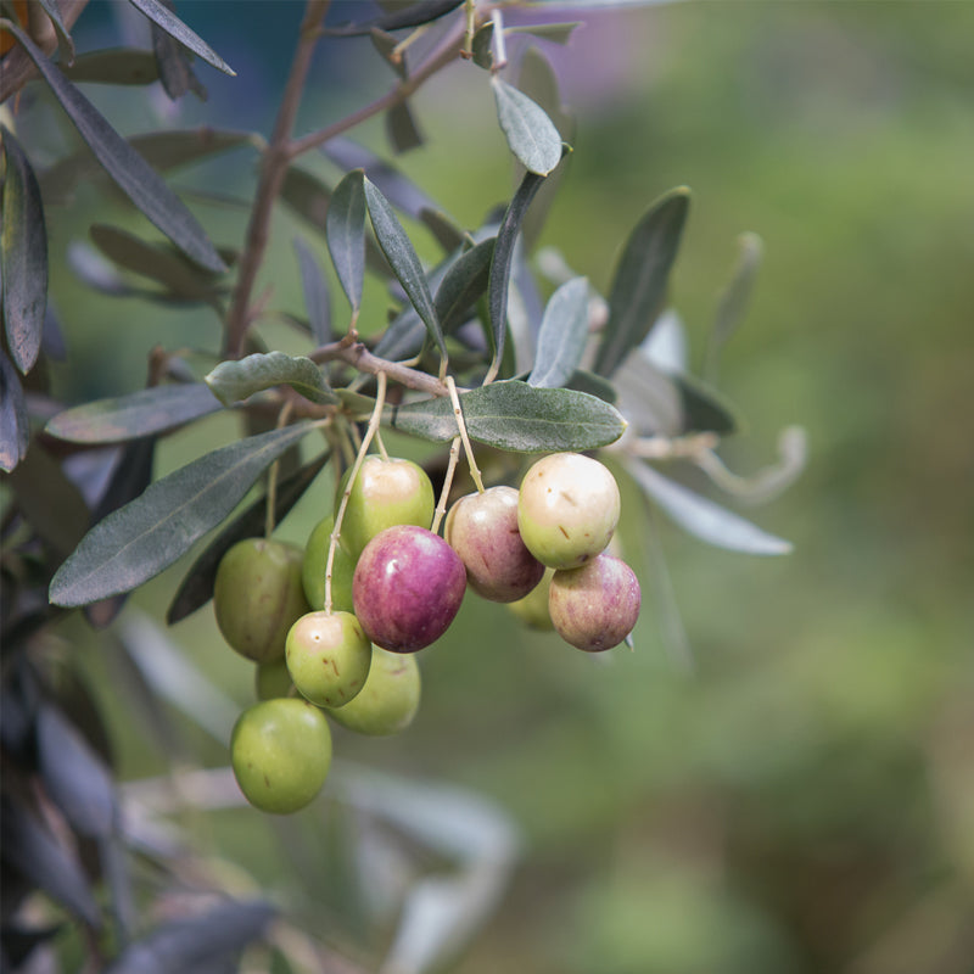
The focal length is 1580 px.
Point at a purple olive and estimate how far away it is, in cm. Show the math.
Position in the image: (407, 588)
Edge pixels: (395, 651), (419, 527)
Apparent size = √((419 - 395)² + (651 - 527)²) = 126 px
True size ≈ 2.0 cm
Distance from the camera = focal length × true size / apparent size = 1580 × 2.0 / 126 = 25.1 cm
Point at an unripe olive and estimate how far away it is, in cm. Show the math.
Position in the image: (258, 597)
Edge pixels: (252, 659), (266, 538)
Apparent size = √((266 - 252)² + (659 - 538)²) = 122 px
True size ≈ 2.2 cm
Distance from the camera = focal length × true size / apparent size = 1580 × 2.2 / 122 = 28.5 cm
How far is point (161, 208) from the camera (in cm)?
29.7
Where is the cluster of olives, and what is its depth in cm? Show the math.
Position in the image: (407, 603)
Edge pixels: (235, 727), (615, 490)
Apparent size = √((615 - 235)² + (727 - 490)²) = 448 px
True size ≈ 7.4 cm
Distance from the camera = focal length × true size / apparent size = 1580 × 7.4 / 448 = 26.1 cm
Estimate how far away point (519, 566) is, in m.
0.260
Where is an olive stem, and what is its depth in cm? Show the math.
Position in the image: (350, 485)
Edge pixels: (325, 614), (384, 373)
Apparent size = √((384 - 325)² + (614 - 373)²) = 248 px
True size ≈ 4.2 cm
Distance from the camera = focal length × true size / apparent size = 1580 × 4.2 / 248 = 26.8 cm
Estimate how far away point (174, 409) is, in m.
0.304
